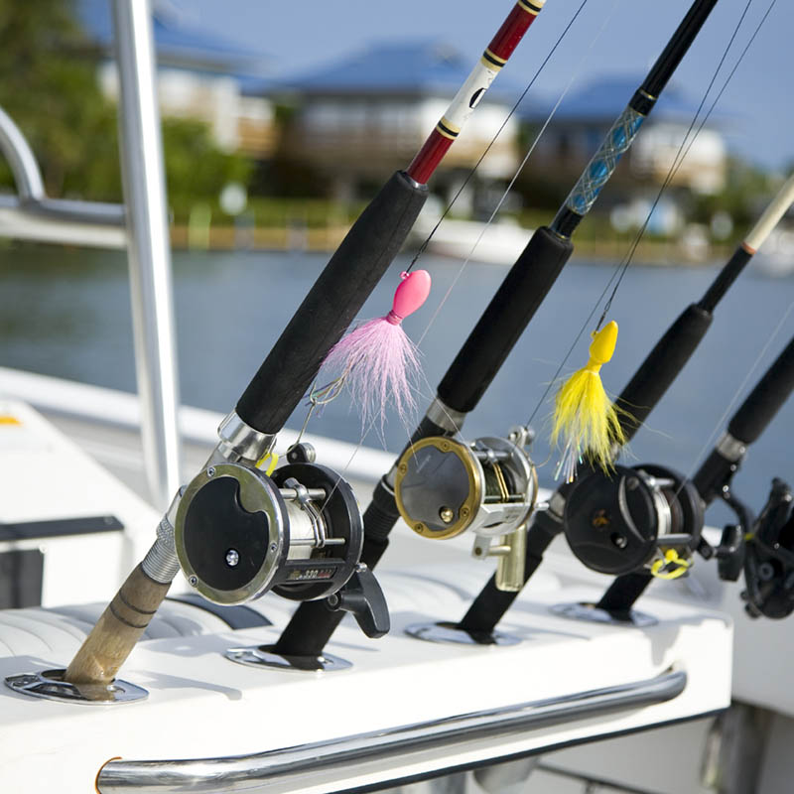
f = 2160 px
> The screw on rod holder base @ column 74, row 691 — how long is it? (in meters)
~0.11 metres.
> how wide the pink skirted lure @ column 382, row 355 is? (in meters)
~0.07 metres.
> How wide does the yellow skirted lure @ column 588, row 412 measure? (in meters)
~0.05 metres.
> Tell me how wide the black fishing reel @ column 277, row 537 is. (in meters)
~0.13 metres.
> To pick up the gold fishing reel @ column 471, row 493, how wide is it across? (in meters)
~0.12 metres.
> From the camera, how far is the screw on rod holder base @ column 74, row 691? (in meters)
~1.72 metres.
